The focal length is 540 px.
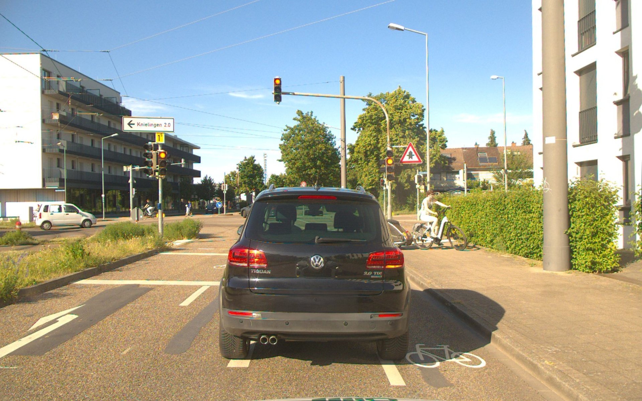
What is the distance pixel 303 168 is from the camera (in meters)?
67.9

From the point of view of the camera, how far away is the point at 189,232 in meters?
21.5

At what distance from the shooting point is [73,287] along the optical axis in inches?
370

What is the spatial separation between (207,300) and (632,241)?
6808 millimetres

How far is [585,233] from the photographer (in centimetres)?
1059

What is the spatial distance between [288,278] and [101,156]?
71359 mm

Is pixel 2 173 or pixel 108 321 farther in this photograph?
pixel 2 173

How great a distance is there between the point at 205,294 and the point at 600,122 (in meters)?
13.2

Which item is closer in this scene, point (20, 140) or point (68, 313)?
point (68, 313)

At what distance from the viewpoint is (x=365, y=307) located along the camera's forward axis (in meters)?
4.63

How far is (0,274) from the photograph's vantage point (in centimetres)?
817

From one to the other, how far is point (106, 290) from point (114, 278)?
4.88 feet

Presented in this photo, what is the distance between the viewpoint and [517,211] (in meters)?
13.6

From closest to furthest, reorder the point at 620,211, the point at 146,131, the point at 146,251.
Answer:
the point at 620,211, the point at 146,251, the point at 146,131

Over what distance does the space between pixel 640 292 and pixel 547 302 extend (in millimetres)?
1716

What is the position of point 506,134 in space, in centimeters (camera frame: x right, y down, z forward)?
(1056, -349, 3165)

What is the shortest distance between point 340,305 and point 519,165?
204 feet

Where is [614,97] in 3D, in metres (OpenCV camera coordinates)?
(8.27, -2.73, 15.47)

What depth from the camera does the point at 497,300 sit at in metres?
7.89

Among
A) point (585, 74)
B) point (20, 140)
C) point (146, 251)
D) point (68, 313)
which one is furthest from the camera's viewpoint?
point (20, 140)

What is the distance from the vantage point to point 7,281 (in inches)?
343

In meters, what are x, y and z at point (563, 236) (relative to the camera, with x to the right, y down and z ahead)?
(4.72, 0.74, 10.73)
